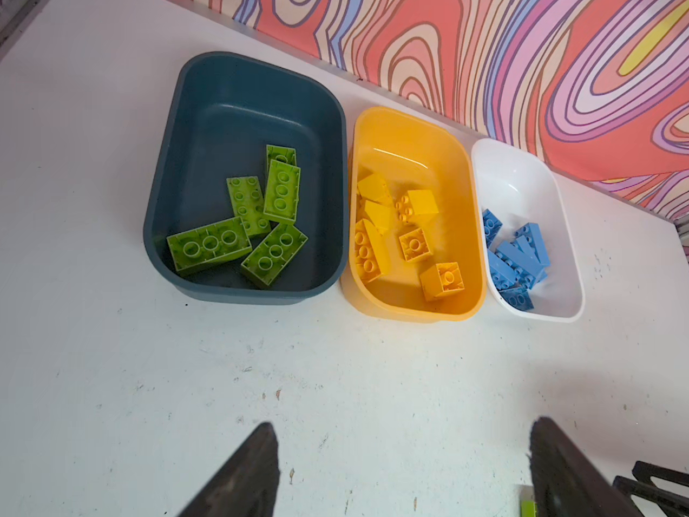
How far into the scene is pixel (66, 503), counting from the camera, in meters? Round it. 0.29 m
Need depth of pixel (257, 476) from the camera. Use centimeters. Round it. 9 cm
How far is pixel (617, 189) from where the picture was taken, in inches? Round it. 27 in
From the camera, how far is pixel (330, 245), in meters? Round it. 0.39 m
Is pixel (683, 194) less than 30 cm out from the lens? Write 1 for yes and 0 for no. 0
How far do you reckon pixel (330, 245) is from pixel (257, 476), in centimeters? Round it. 31 cm
